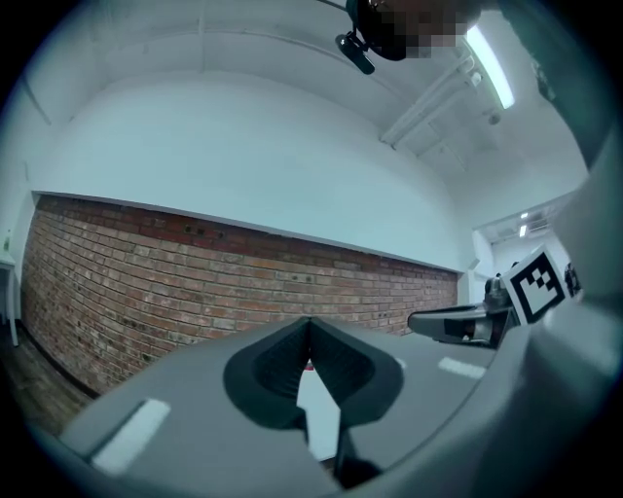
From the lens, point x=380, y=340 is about 6.3 centimetres away.
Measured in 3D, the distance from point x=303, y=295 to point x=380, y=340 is 78.5 centimetres.
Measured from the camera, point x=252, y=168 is 71.5 centimetres away.
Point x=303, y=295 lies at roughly 81.0 centimetres from the camera.
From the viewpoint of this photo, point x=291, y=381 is 7.7 centimetres away.
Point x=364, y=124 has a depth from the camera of 131.1 centimetres.
